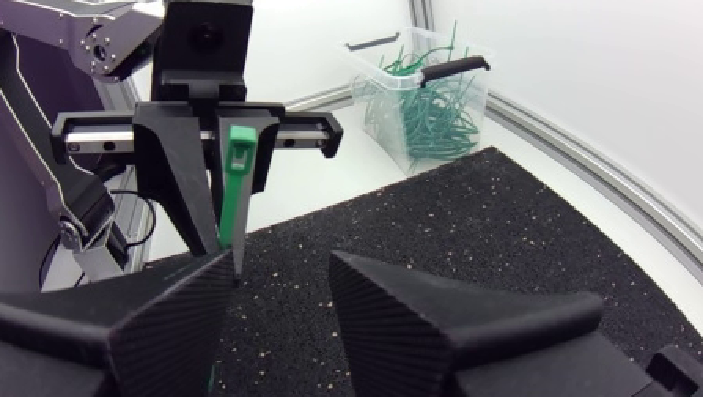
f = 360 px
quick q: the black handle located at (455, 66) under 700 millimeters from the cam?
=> Yep
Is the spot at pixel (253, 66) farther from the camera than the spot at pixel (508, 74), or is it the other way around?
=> spot at pixel (253, 66)
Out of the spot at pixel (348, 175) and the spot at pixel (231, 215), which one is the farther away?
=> spot at pixel (348, 175)
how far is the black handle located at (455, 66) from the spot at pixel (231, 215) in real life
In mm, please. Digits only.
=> 413
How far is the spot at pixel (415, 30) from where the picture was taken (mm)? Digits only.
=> 660
